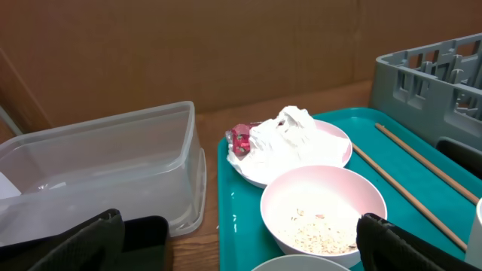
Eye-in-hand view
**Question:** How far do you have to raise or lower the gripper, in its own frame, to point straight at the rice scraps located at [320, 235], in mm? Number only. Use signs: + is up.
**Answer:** -128

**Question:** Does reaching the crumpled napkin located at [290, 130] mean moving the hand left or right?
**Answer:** right

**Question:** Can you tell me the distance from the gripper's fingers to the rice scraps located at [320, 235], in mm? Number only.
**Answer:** 186

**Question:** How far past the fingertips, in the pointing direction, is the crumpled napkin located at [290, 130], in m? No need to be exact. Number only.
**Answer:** 0.28

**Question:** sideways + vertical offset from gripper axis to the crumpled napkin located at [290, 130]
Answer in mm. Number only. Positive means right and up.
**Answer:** [77, -90]

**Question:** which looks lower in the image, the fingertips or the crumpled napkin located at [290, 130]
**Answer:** the fingertips

